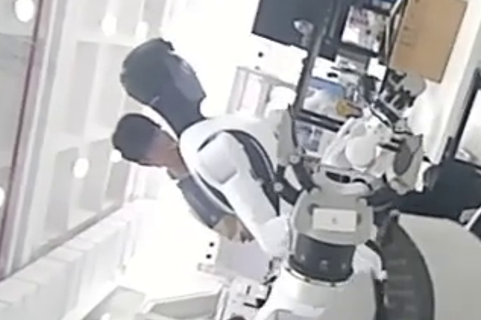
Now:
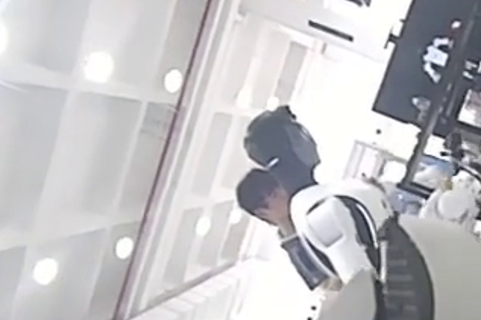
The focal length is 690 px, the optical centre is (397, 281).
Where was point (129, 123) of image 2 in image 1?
out of view
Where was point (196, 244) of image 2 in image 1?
[76, 188]
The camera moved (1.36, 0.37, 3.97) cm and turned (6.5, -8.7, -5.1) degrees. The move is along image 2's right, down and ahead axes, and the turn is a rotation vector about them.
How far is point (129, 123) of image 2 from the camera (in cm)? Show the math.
Match in image 1: out of view, so can't triangulate
Depth by eye ≈ 516.6 cm
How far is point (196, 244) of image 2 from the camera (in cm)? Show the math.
Match in image 1: (76, 188)
Lens distortion: too large to triangulate
Depth by eye ≈ 607.1 cm
